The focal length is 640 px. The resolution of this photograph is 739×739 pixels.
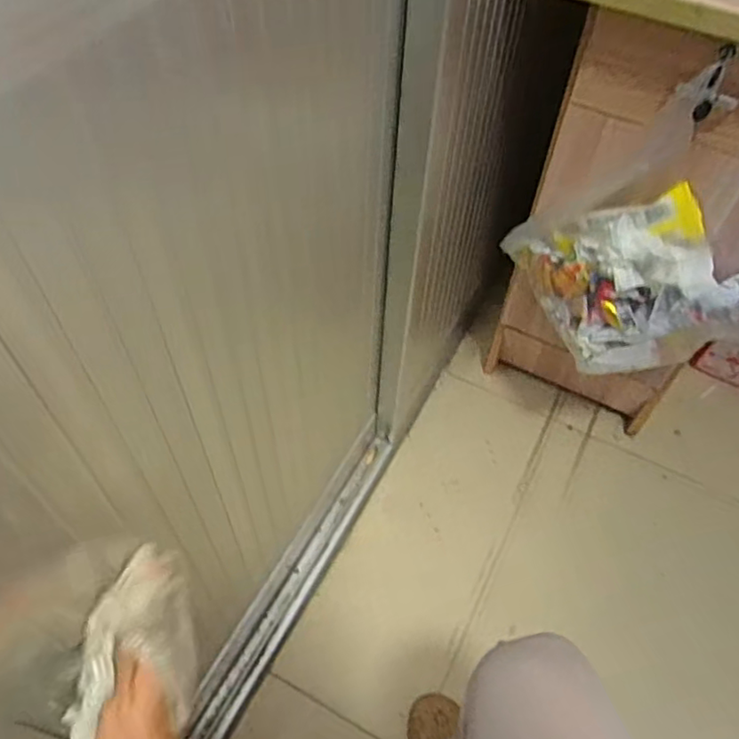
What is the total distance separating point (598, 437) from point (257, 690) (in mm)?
707

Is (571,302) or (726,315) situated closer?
(726,315)

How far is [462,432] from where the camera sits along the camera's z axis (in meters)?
1.140

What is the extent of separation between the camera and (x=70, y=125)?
11.06 inches

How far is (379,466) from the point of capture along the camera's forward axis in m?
1.094

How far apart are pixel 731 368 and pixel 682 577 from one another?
415mm

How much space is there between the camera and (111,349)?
1.222ft

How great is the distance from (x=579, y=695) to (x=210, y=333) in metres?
0.563

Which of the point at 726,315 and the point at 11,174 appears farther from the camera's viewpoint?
the point at 726,315

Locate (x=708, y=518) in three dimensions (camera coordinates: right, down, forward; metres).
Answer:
(0.570, 0.251, 1.067)

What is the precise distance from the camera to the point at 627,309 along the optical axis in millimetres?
807

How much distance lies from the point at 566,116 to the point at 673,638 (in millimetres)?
842

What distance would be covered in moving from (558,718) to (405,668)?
496 mm

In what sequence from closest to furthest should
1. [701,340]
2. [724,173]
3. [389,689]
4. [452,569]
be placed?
[724,173], [701,340], [389,689], [452,569]

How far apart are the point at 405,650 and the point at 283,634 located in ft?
0.595

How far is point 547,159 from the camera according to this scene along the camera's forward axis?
2.714ft

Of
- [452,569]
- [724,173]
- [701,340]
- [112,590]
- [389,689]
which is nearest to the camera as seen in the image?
[112,590]

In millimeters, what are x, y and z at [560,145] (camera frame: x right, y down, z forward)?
(241, -281, 798)

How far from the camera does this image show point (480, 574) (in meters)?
0.983

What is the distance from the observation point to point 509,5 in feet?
2.235

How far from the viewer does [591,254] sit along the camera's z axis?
802mm

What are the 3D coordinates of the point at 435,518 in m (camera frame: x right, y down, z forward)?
(0.109, 0.246, 1.049)

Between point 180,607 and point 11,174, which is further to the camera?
point 180,607
